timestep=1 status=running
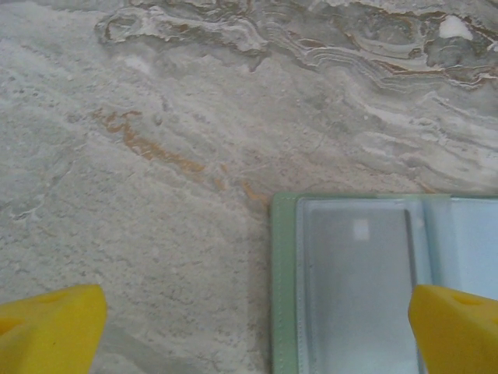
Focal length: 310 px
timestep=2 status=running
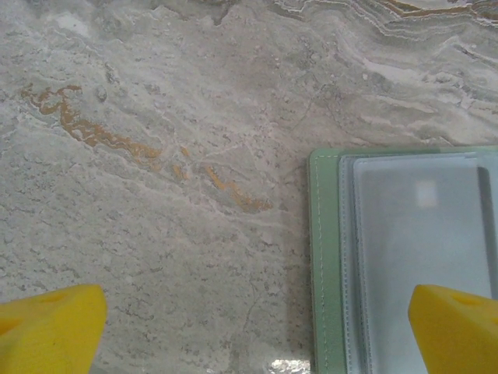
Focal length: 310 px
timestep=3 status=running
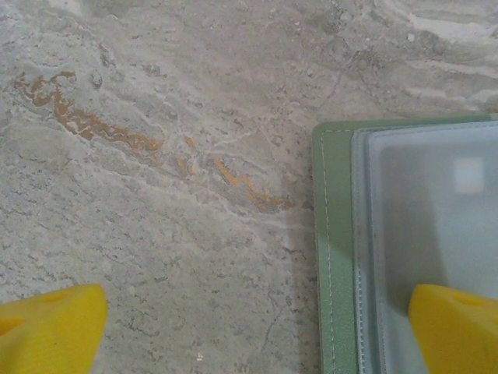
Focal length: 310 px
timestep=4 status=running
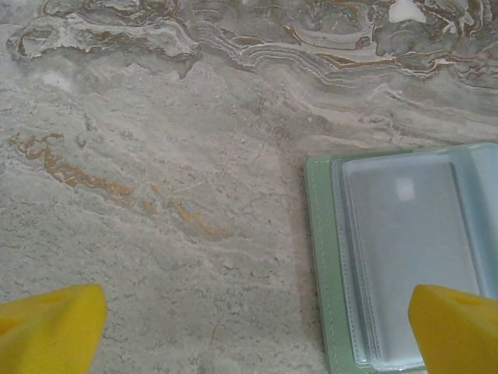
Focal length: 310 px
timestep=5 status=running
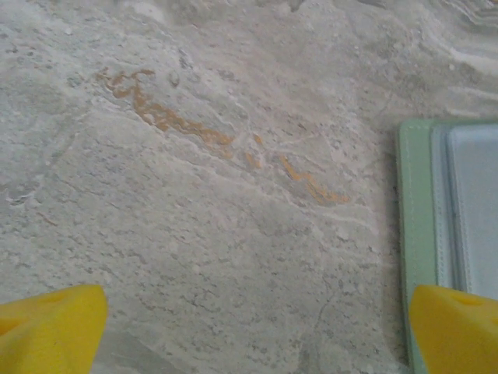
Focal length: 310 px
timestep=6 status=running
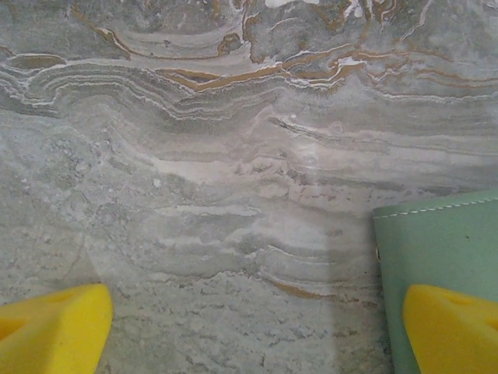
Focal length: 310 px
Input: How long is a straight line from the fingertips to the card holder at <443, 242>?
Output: 6.3 cm
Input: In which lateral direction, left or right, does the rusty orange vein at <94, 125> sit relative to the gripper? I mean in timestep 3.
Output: Left
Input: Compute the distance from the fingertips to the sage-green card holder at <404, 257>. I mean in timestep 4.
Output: 8.4 cm
